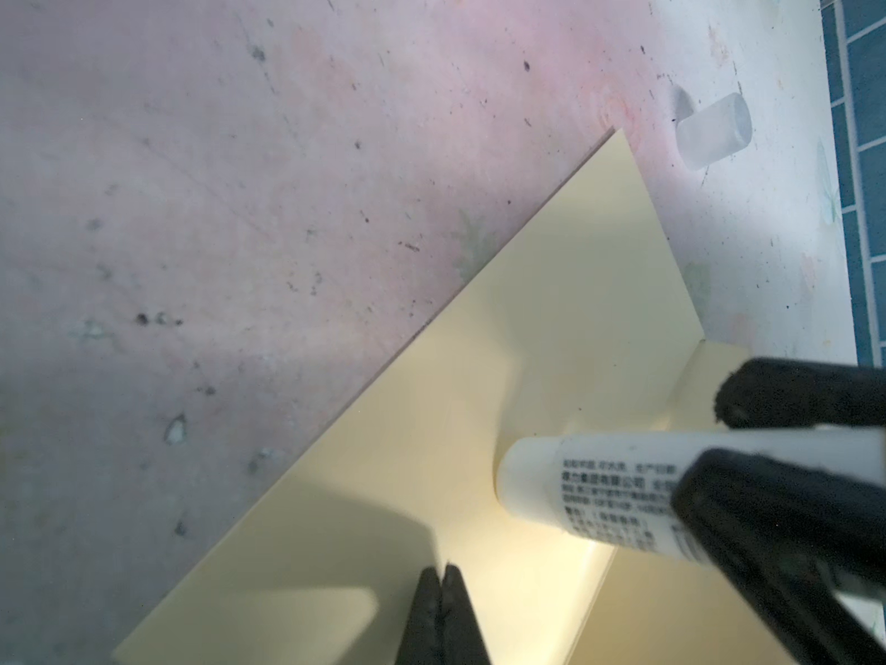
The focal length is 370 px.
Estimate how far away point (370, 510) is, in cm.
9.2
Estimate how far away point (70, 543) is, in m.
0.06
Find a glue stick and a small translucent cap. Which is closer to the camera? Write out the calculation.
Glue stick: pixel (584, 486), depth ≈ 8.8 cm
Small translucent cap: pixel (712, 129), depth ≈ 18.8 cm
Depths: 8.8 < 18.8
Answer: glue stick
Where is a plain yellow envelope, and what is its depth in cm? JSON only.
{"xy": [494, 377], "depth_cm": 11.6}
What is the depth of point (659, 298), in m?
0.18
